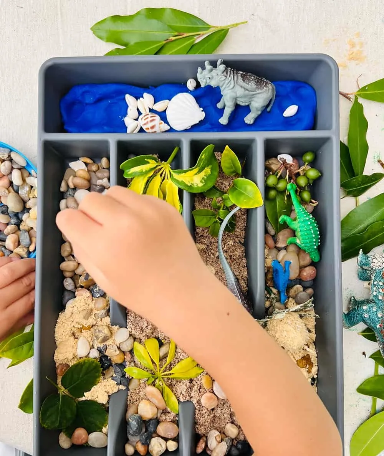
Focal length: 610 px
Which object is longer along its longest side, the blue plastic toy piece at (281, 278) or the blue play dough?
blue play dough
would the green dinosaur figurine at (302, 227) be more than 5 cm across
No
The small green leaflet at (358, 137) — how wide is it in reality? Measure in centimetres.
1.7
